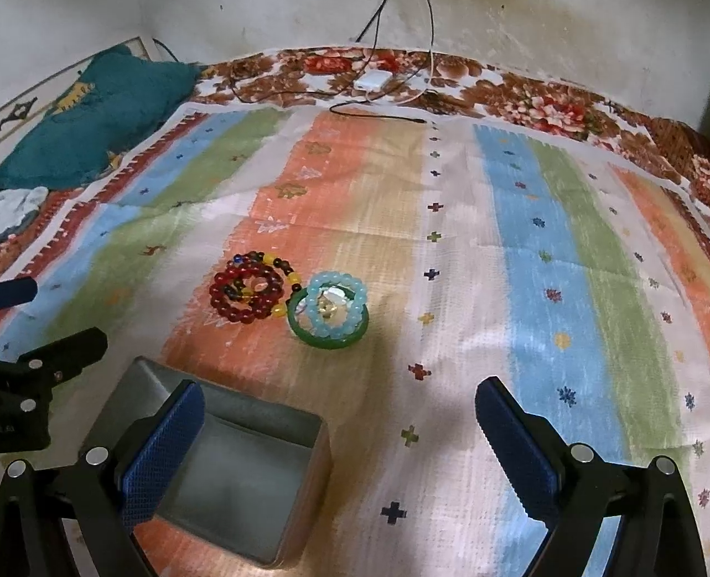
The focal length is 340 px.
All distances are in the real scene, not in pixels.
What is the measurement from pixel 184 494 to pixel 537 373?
0.995 feet

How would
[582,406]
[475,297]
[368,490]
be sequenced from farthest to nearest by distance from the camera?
[475,297] > [582,406] > [368,490]

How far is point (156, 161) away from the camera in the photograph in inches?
21.54

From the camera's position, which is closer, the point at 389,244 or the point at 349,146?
the point at 389,244

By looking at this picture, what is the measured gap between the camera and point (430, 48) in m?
0.81

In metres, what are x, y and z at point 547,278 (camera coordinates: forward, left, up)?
(0.337, -0.215, 0.012)

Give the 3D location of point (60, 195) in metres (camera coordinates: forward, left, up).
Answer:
(0.477, 0.595, 0.193)

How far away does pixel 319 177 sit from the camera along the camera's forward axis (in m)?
0.47

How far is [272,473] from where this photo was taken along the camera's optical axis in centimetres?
20.6

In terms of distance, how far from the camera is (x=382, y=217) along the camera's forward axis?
406mm

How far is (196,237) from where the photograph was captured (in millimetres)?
385

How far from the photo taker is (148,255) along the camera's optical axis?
1.187ft

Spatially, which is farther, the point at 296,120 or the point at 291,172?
the point at 296,120

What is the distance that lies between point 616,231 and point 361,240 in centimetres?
40.4

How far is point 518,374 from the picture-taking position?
26.4cm

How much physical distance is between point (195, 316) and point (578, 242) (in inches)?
18.41

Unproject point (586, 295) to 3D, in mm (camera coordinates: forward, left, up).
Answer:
(323, -265, -7)

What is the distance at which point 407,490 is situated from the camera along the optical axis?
0.20m

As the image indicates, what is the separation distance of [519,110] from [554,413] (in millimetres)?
745

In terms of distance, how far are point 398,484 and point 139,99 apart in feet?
3.09

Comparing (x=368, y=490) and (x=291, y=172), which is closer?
(x=368, y=490)

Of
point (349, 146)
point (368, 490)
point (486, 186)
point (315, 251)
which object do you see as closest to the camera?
point (368, 490)

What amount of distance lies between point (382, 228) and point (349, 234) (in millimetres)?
40
